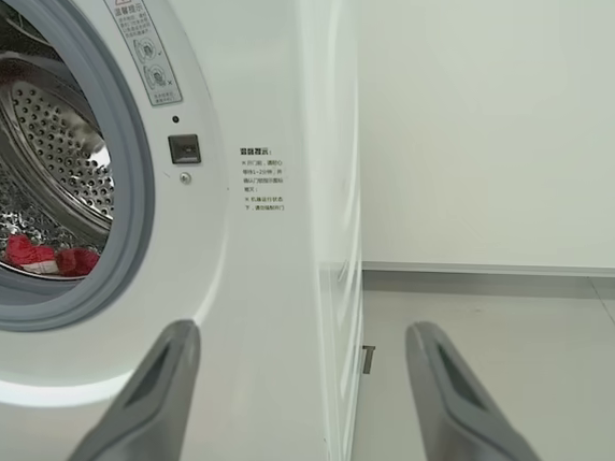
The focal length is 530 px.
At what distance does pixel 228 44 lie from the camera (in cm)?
35.2

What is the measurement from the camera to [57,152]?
0.837m

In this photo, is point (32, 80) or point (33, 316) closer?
point (33, 316)

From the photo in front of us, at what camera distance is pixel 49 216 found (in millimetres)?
819

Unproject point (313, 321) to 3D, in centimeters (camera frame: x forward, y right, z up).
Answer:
(42.1, 0.4, -7.1)

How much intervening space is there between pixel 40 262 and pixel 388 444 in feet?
1.681

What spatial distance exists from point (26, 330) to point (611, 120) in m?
0.900

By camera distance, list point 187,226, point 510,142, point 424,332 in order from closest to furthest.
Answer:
point 424,332
point 187,226
point 510,142

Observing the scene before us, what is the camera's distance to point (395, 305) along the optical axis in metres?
1.092

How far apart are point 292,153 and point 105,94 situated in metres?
0.138

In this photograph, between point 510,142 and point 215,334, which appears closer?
point 215,334

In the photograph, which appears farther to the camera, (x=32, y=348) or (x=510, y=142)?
(x=510, y=142)

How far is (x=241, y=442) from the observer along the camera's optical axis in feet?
1.588

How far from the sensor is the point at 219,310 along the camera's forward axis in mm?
427

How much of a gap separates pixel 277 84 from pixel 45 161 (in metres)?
0.624

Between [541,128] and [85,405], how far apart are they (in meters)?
0.812

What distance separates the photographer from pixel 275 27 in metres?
0.345

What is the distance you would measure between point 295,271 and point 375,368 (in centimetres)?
54.9

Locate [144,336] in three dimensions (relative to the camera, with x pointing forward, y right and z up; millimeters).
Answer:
(468, -148, -94)

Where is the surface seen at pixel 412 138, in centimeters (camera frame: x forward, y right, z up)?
(96.8, 17.8, 15.6)

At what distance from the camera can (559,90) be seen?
35.56 inches

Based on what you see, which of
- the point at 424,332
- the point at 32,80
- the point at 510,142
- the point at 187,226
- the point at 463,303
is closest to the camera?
the point at 424,332

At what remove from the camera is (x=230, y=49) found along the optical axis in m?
0.353
